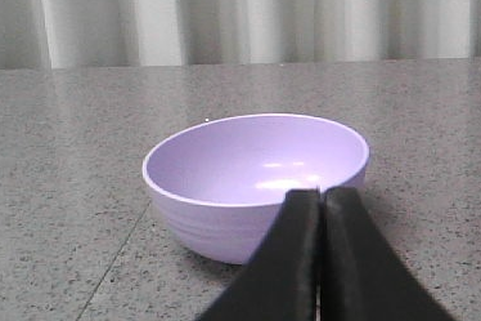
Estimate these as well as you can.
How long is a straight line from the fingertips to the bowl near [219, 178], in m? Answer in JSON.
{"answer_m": 0.309}
